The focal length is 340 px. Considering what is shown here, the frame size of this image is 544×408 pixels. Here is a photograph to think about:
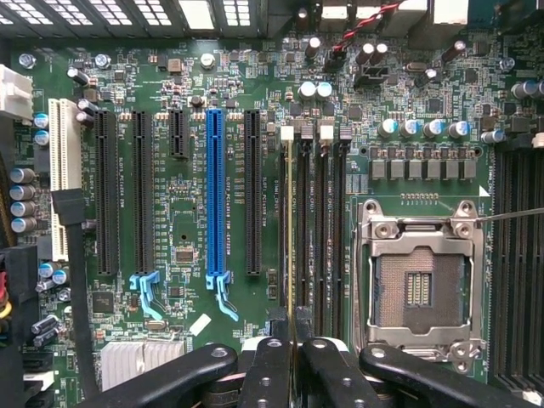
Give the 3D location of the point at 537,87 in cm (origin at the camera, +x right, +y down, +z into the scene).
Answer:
(14.9, -6.7, 18.5)

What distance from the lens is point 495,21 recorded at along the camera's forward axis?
18.8cm

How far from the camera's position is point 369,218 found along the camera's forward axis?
0.623ft

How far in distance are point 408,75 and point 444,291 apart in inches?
4.95

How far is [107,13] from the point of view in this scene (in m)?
0.16

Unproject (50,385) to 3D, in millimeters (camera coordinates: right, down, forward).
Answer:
(-128, 103, 193)

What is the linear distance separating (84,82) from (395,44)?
6.90 inches

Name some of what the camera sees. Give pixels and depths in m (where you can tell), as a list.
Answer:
- ram (289, 237)
- open processor socket (418, 286): 0.192 m

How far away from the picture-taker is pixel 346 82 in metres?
0.19

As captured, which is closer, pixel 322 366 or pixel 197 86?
pixel 322 366

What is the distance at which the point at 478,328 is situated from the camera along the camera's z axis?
19.4 centimetres

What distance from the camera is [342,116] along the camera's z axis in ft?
0.62

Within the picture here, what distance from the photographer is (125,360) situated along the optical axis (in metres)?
0.18

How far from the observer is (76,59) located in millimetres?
185

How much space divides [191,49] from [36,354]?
0.20 metres

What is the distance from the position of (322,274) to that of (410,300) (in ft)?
0.17

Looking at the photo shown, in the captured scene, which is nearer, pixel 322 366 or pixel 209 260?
pixel 322 366
